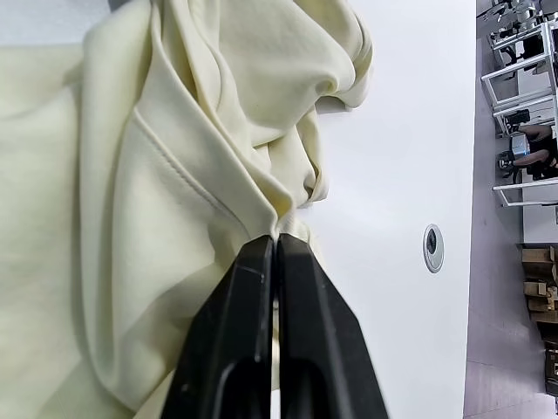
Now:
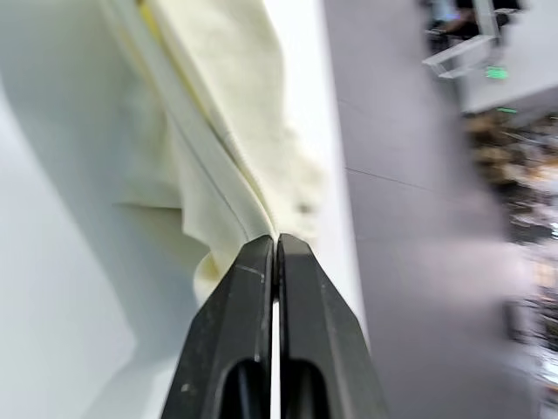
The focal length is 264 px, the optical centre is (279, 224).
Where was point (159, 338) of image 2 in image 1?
out of view
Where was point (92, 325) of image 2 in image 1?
out of view
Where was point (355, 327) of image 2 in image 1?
on the gripper
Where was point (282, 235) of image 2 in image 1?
on the gripper
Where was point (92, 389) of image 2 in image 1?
out of view
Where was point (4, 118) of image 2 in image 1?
hidden
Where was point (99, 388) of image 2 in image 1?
out of view
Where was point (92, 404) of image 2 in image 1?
out of view
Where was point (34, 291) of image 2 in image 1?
out of view
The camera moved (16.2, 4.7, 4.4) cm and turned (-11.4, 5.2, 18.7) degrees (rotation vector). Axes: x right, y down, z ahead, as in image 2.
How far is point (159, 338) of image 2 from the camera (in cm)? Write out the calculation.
In image 1: out of view, so can't triangulate
Depth by eye ≈ 18.2 cm
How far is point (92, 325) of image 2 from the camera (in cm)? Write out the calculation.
In image 1: out of view, so can't triangulate
Depth by eye ≈ 15.8 cm
